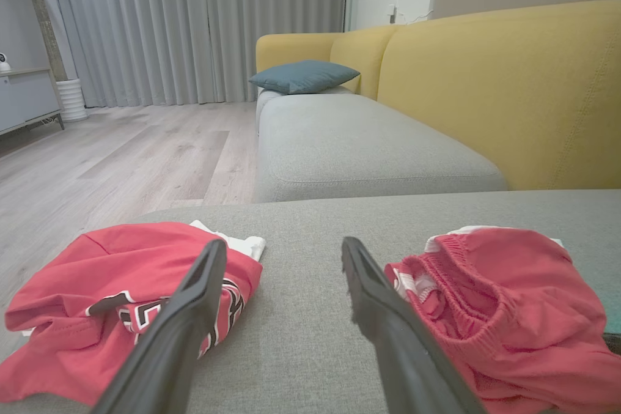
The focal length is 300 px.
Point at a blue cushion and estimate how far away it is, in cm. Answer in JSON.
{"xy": [307, 76], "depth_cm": 159.7}
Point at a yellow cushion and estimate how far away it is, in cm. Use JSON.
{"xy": [538, 81], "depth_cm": 61.3}
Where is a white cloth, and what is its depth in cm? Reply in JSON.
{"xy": [255, 246], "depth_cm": 33.1}
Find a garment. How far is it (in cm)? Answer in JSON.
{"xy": [90, 301], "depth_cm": 22.0}
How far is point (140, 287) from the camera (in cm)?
21.2
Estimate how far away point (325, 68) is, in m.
1.681
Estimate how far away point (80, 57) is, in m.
3.250
